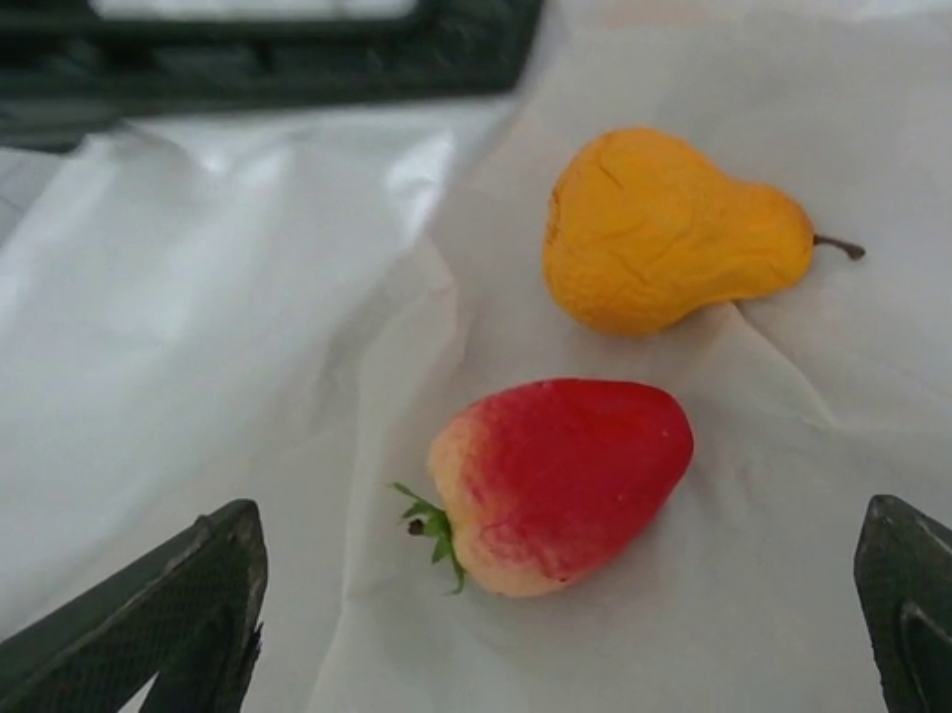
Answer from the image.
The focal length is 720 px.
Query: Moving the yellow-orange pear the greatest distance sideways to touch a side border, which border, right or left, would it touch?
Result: Left
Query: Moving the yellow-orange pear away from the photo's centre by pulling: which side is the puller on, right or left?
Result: Right
